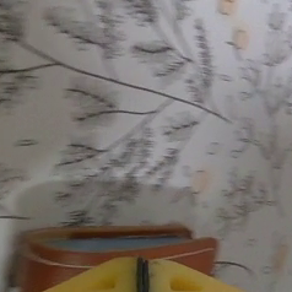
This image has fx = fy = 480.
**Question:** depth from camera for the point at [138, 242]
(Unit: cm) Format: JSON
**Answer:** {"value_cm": 14}

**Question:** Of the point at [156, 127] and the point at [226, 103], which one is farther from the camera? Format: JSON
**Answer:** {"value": "point at [226, 103]"}

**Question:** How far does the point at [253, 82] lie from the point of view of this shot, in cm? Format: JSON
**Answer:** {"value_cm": 19}

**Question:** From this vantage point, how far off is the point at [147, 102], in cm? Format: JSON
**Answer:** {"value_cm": 15}

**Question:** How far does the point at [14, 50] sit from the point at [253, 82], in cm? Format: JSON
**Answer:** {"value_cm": 11}

